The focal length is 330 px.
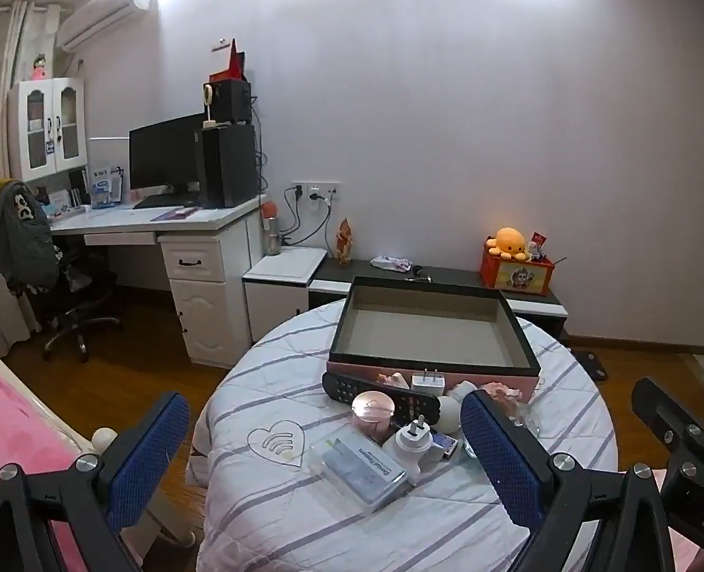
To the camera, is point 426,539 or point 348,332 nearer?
point 426,539

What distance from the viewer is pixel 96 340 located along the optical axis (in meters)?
1.522

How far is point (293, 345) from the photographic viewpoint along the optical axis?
0.493m

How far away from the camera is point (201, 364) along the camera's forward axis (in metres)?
1.461

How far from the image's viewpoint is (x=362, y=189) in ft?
5.038

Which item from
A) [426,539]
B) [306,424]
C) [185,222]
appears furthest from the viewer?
[185,222]

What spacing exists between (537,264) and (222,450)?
57.16 inches

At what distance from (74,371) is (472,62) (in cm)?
256.5

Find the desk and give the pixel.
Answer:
(160, 225)

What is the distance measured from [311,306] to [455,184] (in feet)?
2.906

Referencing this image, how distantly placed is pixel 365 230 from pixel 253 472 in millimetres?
1420

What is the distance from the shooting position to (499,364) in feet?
1.504

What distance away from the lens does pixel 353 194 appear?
1552 millimetres

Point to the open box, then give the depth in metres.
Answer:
(431, 326), 0.553 metres

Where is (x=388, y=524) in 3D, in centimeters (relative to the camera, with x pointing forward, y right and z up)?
(24.1, 3.9, -21.7)

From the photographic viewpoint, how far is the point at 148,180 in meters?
1.477

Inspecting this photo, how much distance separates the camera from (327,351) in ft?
1.593

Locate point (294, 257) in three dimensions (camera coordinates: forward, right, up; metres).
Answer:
(1.577, -0.278, 0.138)

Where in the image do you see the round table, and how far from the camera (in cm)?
(330, 533), 23.0 cm

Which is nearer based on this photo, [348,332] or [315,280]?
[348,332]
